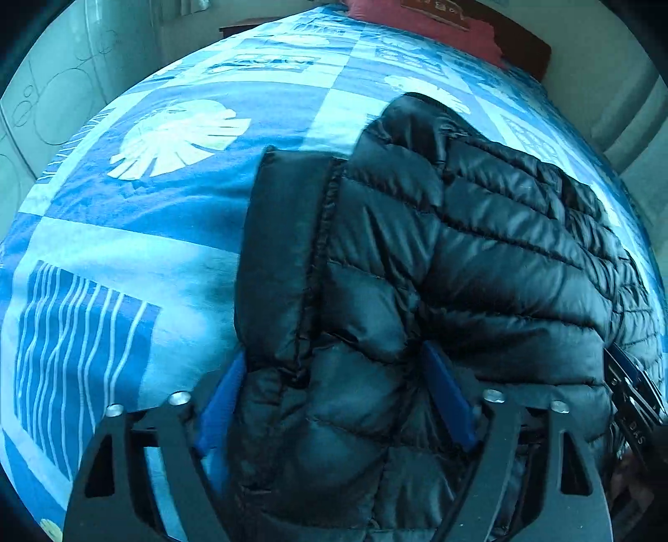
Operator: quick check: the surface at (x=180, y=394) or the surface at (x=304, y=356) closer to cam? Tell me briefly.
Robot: The surface at (x=180, y=394) is in front.
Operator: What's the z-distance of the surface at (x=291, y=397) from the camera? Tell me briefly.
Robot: Estimated at 3.7 in.
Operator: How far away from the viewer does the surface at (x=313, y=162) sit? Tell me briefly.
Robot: About 4.2 in.
